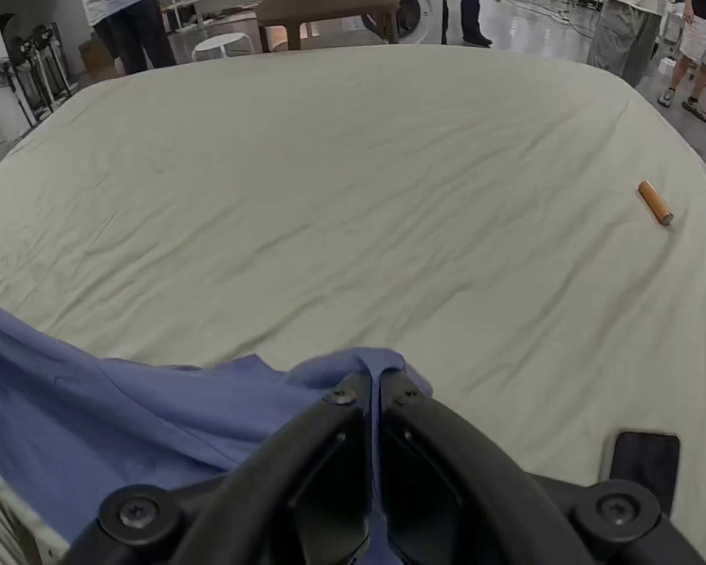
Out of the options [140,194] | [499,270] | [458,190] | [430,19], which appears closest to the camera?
[499,270]

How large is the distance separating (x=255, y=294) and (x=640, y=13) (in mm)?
2568

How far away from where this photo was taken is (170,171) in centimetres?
48.1

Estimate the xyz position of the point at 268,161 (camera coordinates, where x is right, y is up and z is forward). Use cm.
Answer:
(-12.7, 17.4, 46.2)

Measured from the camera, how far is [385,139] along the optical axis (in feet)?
1.52

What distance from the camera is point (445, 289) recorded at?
31.3 cm

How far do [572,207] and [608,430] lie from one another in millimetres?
270

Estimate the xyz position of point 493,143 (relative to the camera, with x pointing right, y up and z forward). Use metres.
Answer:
(0.209, 0.203, 0.438)

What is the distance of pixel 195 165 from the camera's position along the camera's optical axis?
1.574 ft

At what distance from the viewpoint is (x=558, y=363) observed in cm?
25.6

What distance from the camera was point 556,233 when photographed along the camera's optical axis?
1.093 feet

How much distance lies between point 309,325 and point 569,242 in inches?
11.66

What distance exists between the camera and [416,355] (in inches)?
11.07

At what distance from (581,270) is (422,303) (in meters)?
0.18

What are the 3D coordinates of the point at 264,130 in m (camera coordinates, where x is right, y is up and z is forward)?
(-0.154, 0.252, 0.518)

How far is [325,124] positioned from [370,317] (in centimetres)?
35.4

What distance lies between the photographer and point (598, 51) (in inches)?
54.45

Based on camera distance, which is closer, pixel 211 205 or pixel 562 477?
pixel 562 477

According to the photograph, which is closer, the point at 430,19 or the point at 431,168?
the point at 431,168

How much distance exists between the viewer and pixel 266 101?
58.8 centimetres

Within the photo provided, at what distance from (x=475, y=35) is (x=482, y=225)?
2.94 m

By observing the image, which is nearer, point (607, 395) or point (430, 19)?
point (607, 395)

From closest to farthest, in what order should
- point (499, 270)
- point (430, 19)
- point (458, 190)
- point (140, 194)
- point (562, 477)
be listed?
1. point (562, 477)
2. point (499, 270)
3. point (458, 190)
4. point (140, 194)
5. point (430, 19)
